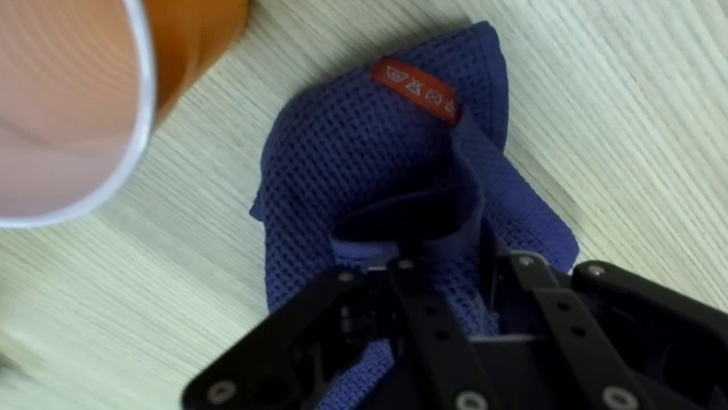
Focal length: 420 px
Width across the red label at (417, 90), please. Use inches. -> Probably around 0.5 inches.
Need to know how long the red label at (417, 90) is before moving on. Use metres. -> Maybe 0.037 metres.
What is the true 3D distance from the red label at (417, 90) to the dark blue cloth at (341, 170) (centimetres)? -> Approximately 4.6 centimetres.
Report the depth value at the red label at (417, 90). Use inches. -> Around 6.5 inches.
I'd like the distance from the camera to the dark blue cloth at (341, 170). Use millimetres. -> Roughly 181 millimetres.
